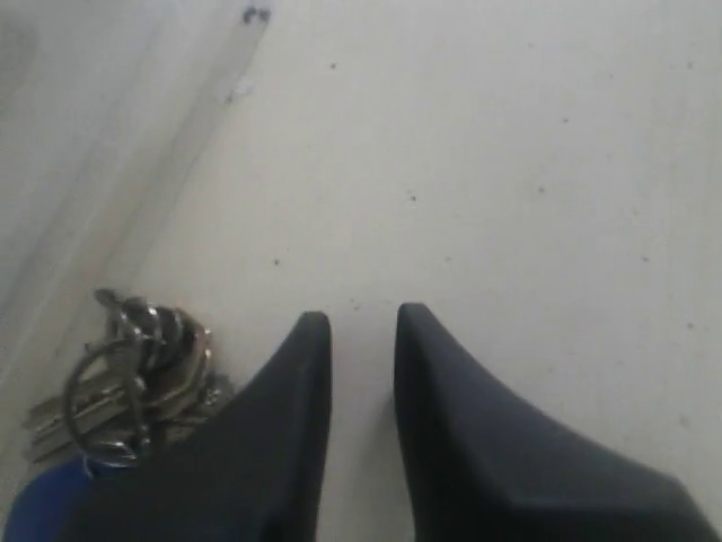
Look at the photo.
**Question:** Which lies at a shorter distance from the camera: point (x=514, y=347) or point (x=376, y=36)?
**Answer:** point (x=514, y=347)

**Question:** Which lies at a shorter distance from the camera: point (x=641, y=128) or point (x=229, y=24)?
**Answer:** point (x=641, y=128)

**Question:** Which lies at a shorter distance from the camera: point (x=258, y=70) or point (x=537, y=329)?
**Answer:** point (x=537, y=329)

**Question:** What distance is point (x=372, y=43) from the camera at?
**Answer:** 16 cm

**Question:** I want to know how far point (x=641, y=128) is from point (x=376, y=36).
**Answer:** 8 cm

